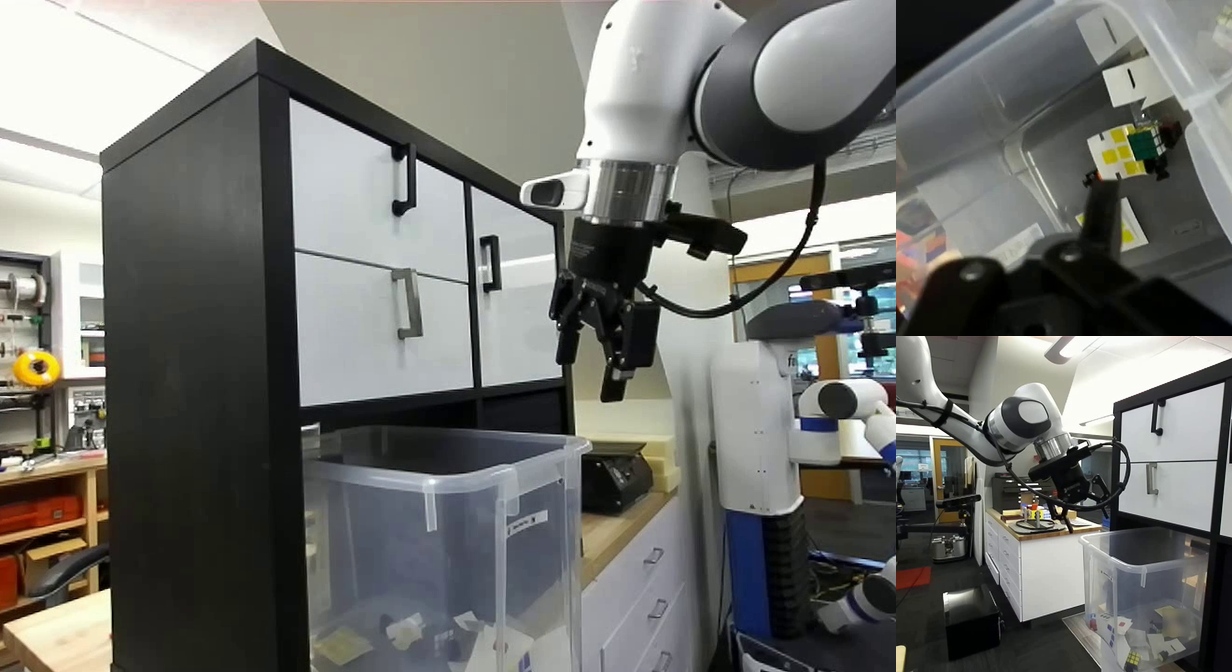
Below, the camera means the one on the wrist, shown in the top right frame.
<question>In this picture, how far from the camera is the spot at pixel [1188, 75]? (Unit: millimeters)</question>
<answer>~238 mm</answer>
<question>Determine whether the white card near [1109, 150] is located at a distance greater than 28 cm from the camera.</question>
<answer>yes</answer>
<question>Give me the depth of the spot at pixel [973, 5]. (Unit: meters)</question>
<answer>~0.513 m</answer>
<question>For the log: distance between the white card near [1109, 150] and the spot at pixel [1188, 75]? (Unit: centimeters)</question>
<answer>~33.4 cm</answer>
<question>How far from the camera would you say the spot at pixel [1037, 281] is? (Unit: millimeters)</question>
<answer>~117 mm</answer>
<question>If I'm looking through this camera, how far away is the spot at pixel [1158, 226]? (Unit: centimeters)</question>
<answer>~59.4 cm</answer>
